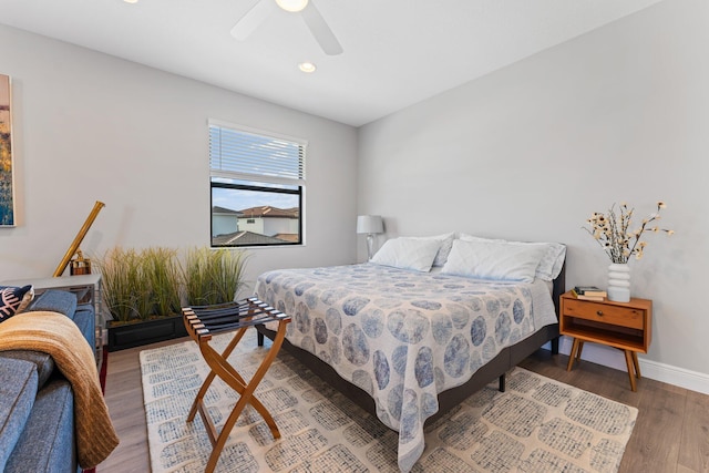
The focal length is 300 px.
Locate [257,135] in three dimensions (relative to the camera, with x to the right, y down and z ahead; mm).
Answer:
(-1229, -1278, 3814)

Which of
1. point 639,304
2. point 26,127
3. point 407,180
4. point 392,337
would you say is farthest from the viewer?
point 407,180

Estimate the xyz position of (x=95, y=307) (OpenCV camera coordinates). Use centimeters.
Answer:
(-202, 55, 235)

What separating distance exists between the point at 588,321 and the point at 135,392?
3.43m

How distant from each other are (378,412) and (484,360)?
71cm

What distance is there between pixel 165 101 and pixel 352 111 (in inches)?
86.9

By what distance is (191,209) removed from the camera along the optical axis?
3.32 m

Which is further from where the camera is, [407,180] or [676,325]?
[407,180]

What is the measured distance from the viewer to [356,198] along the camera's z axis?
4.79 metres

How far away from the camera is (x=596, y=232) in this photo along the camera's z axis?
2.28 metres

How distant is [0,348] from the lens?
86 cm

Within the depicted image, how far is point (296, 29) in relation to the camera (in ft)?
8.00

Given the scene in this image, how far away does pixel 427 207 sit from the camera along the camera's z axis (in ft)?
12.3

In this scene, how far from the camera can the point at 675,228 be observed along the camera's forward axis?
6.90 feet

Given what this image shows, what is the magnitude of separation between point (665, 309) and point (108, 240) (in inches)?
184

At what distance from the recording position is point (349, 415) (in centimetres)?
175

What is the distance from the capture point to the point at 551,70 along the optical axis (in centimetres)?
268

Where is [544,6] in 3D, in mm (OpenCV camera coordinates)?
(1374, -1666, 2176)

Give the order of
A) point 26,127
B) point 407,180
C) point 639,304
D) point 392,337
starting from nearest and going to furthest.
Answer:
point 392,337 < point 639,304 < point 26,127 < point 407,180

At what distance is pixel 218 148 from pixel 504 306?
132 inches

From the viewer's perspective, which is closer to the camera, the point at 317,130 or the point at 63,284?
the point at 63,284

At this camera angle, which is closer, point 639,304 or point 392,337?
point 392,337

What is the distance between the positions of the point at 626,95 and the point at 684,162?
63 cm
